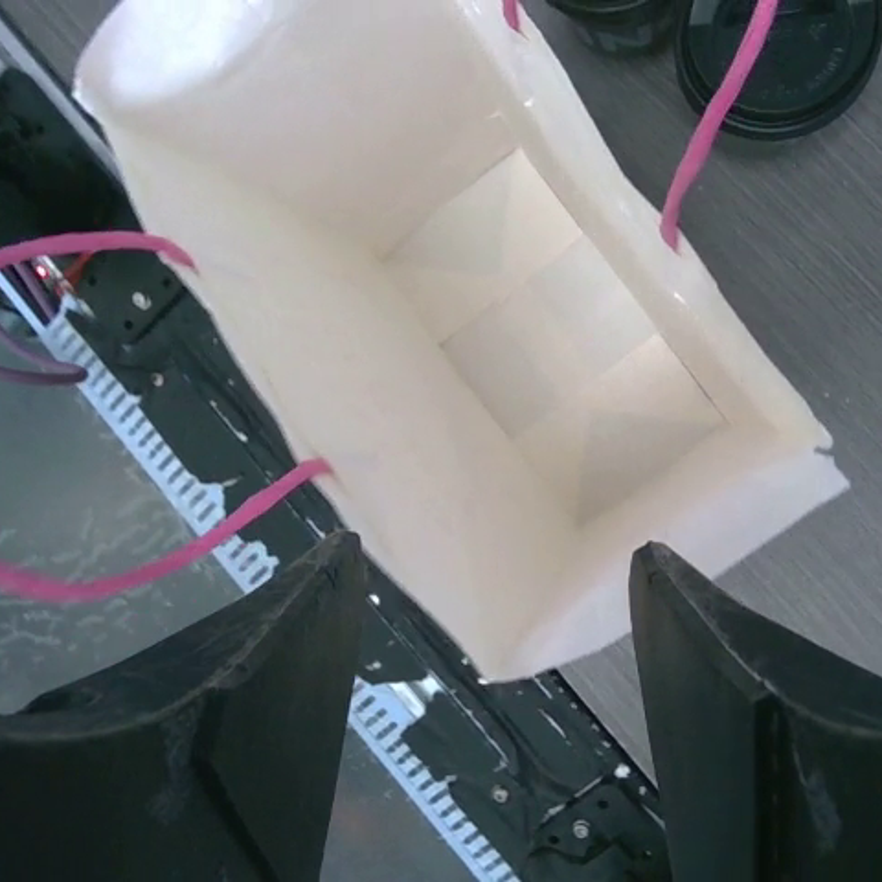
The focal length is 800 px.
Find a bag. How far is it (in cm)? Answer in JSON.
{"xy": [539, 399], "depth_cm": 48.2}
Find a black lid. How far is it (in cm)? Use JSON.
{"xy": [814, 65], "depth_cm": 34.2}
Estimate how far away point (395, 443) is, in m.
0.271
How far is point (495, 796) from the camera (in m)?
0.504
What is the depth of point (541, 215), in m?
0.473
